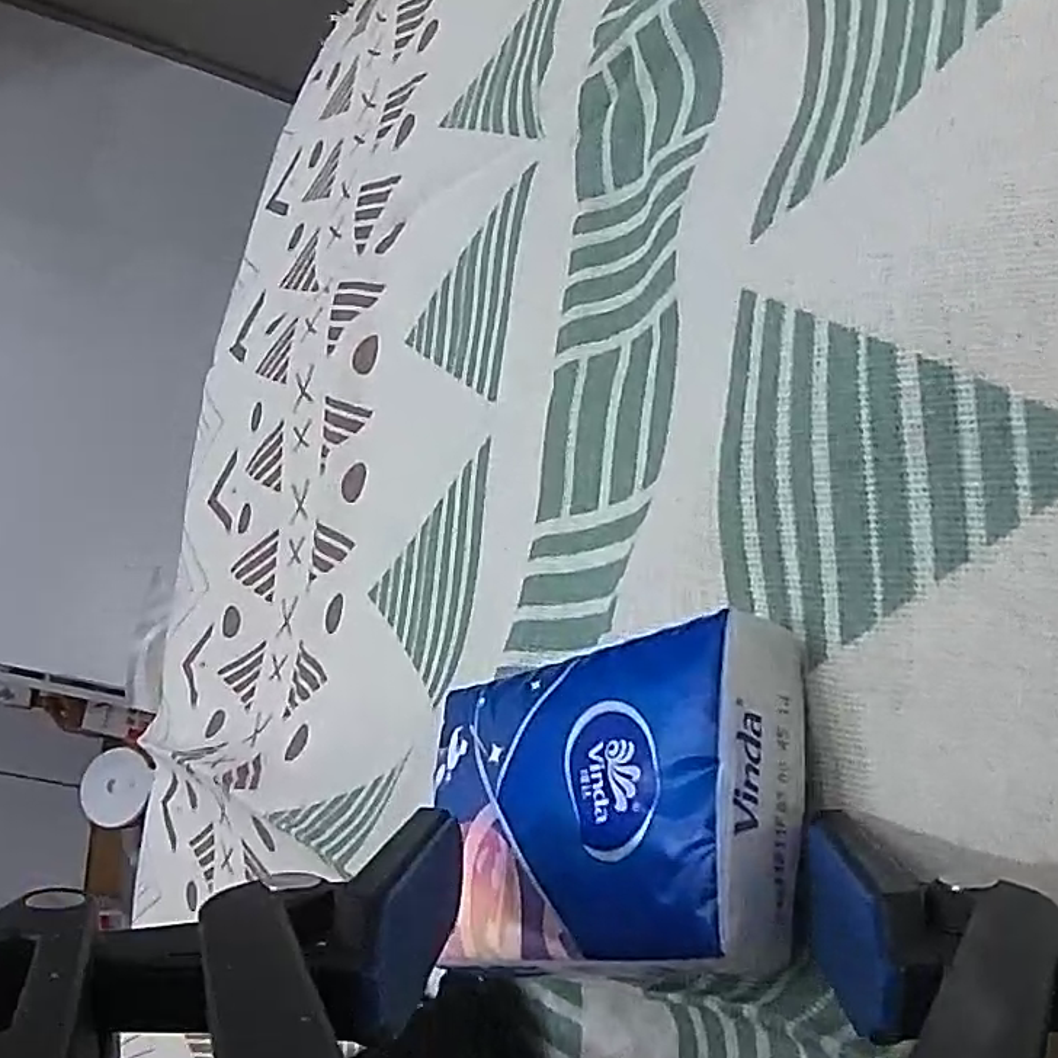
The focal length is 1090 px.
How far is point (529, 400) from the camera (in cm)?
26.3
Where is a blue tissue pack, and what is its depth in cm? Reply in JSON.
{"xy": [625, 792], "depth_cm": 13.3}
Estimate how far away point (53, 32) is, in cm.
127.4
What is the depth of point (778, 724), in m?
0.135
